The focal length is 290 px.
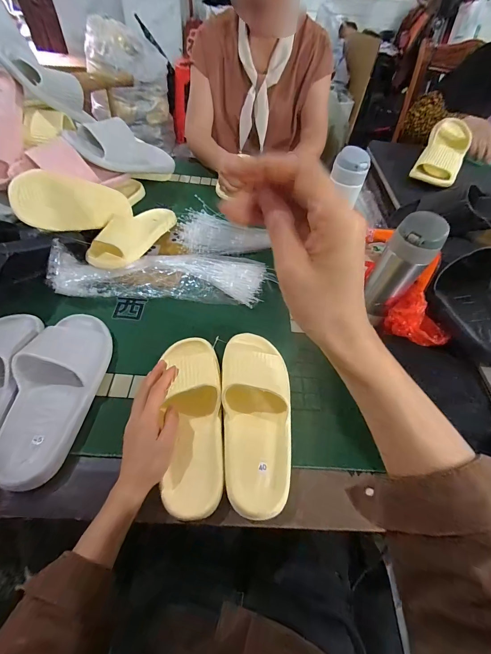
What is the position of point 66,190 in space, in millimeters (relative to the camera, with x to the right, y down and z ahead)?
(-352, -269, 567)

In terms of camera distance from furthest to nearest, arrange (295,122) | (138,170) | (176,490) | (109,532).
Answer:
(295,122) → (138,170) → (176,490) → (109,532)

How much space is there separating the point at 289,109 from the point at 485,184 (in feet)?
2.095

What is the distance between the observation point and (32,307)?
1.792ft

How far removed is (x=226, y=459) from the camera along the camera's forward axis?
38.9 centimetres

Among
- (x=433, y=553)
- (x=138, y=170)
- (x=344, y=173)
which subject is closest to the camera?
(x=433, y=553)

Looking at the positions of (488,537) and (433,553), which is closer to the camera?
(488,537)

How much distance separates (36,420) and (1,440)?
1.60 inches

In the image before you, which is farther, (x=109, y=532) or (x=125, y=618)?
(x=125, y=618)

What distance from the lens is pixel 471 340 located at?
0.421m

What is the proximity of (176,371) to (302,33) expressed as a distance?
1050mm

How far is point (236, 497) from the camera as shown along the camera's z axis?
36.5 cm

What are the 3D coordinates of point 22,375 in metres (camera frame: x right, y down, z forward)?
(-0.318, 0.069, 0.411)

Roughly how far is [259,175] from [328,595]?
22.47 inches

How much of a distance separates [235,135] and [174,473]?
104.8cm

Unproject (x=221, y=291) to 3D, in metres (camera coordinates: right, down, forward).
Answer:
(-0.048, -0.071, 0.582)

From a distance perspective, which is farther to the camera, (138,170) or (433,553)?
(138,170)

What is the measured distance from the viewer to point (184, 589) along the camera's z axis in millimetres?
413

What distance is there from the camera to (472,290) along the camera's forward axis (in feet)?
1.557

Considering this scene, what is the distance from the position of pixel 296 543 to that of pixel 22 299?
2.110 feet

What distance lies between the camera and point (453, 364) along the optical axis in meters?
0.439

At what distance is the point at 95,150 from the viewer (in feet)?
2.151

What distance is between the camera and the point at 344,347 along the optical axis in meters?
0.192
